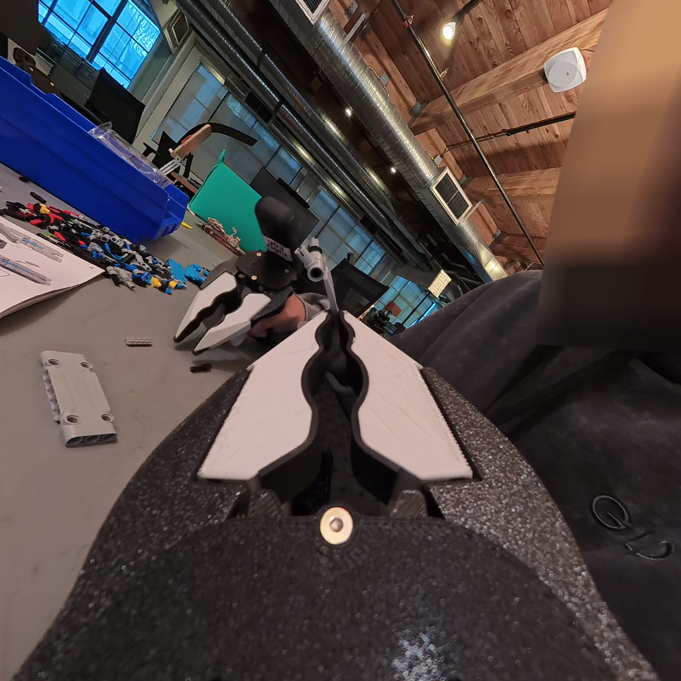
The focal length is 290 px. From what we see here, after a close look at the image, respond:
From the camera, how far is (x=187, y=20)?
4.877 metres

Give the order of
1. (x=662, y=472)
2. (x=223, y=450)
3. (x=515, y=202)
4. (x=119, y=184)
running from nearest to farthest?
1. (x=223, y=450)
2. (x=662, y=472)
3. (x=119, y=184)
4. (x=515, y=202)

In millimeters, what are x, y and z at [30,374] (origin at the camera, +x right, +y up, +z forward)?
(-185, -20, 171)

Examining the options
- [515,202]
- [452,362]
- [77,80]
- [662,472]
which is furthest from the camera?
[77,80]

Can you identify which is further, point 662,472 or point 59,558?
point 662,472

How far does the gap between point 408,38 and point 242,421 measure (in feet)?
14.571

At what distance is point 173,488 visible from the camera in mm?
61

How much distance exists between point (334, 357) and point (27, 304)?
35.4 cm

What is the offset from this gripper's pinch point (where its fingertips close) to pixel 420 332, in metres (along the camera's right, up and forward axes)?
(0.126, -0.002, 0.299)

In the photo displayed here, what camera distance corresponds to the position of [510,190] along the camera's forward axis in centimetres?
351.7

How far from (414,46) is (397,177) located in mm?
1916

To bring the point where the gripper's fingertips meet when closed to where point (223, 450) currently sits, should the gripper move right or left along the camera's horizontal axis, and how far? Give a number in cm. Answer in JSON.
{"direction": "left", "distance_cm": 2.8}

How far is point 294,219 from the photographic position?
0.310 m

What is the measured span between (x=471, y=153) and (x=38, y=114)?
14.917 feet

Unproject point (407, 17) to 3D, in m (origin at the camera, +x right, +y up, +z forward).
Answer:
(0.543, 2.639, 2.332)

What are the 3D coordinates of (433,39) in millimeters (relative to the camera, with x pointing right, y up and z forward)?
(941, 3040, 2886)

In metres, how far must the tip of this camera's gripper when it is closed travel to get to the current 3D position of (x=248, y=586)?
0.121

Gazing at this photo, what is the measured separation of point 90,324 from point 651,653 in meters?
0.430

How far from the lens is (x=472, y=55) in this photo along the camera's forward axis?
280.3 cm

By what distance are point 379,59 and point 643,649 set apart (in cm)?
489.7

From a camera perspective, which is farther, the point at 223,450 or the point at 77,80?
the point at 77,80

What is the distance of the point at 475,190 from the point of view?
4063 millimetres

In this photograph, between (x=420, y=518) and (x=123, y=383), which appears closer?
(x=420, y=518)

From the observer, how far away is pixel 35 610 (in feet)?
0.331

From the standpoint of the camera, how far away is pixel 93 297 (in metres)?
0.274

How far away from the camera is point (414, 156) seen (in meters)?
3.552

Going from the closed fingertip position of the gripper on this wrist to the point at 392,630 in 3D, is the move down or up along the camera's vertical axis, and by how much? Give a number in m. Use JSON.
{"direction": "down", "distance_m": 0.055}
